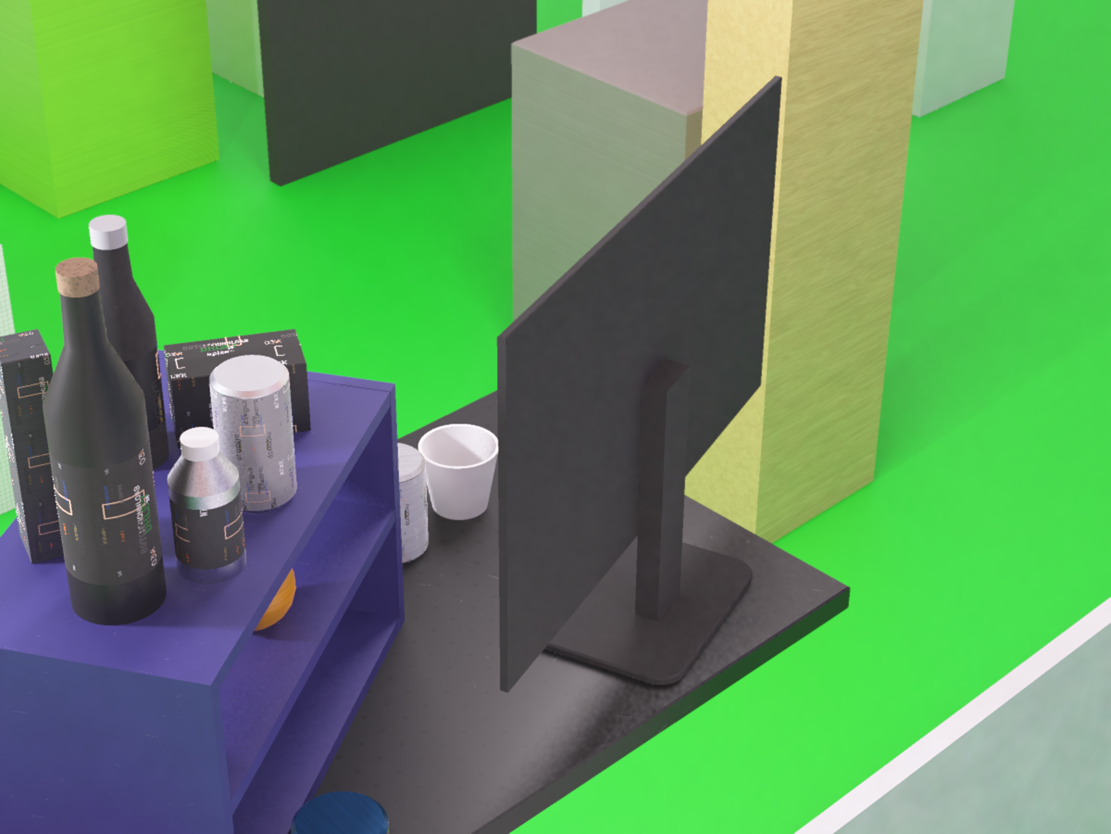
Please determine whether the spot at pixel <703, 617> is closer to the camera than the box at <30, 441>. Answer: no
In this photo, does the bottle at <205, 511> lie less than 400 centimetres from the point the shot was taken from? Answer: yes
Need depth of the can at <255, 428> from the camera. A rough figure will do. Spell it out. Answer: one hundred seventy-six centimetres
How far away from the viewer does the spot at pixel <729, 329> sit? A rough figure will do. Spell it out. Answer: two hundred eighteen centimetres
